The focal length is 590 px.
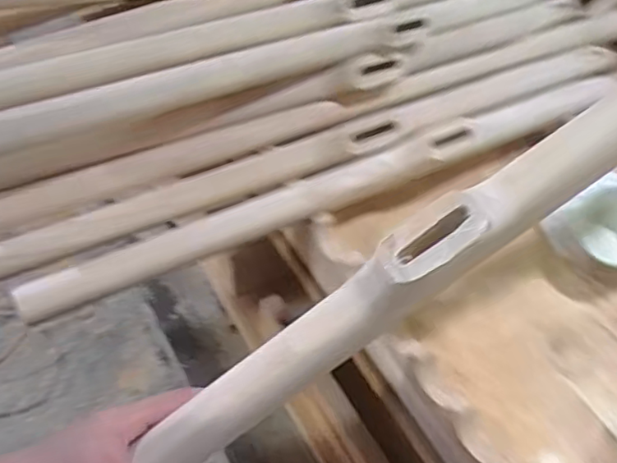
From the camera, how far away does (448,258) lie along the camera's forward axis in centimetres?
32.2

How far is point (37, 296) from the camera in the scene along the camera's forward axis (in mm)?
449

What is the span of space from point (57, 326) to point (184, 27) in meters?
1.181

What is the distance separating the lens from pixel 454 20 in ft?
2.137

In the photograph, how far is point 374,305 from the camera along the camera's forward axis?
33.3cm

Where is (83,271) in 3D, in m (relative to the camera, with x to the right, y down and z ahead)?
(-0.173, 0.031, 0.457)

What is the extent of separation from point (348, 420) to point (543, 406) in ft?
0.624

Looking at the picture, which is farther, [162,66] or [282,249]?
[282,249]

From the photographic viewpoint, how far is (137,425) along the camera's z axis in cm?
37.2

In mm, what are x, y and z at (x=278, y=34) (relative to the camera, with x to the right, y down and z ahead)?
(-28, -186, 562)

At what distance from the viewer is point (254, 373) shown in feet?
1.165

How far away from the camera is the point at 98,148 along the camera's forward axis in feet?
1.663

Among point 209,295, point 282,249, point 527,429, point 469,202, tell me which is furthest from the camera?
point 209,295

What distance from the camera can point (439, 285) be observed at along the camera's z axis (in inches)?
13.32

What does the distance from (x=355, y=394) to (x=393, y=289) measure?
0.287 meters

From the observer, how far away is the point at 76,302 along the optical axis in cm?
45.9

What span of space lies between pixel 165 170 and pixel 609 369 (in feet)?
1.435

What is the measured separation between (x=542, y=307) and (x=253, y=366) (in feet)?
1.045

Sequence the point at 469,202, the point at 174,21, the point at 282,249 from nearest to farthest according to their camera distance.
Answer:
the point at 469,202 < the point at 174,21 < the point at 282,249

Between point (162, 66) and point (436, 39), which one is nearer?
point (162, 66)

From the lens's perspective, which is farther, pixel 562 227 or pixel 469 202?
pixel 562 227

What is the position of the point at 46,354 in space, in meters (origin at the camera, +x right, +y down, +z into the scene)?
(-0.655, 0.307, 1.481)

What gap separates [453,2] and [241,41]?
25.9 cm
